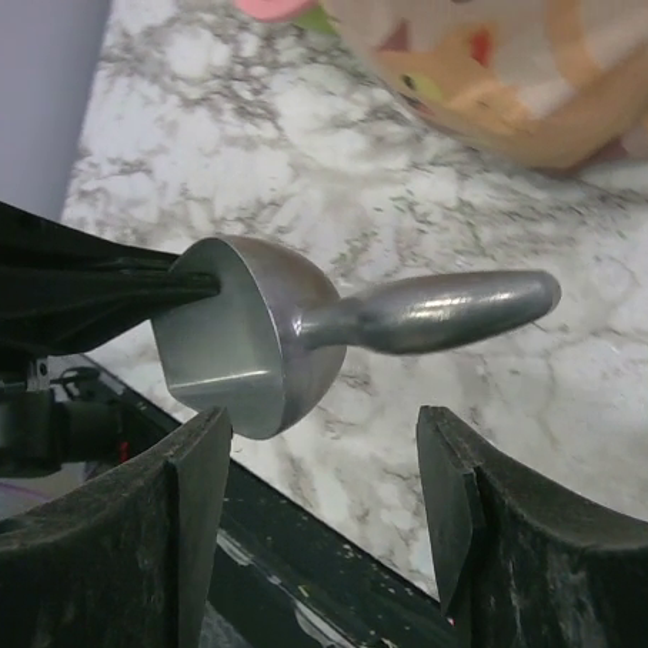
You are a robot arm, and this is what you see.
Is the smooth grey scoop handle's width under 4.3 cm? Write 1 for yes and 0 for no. 1
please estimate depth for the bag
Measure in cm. Approximately 24.2 cm.
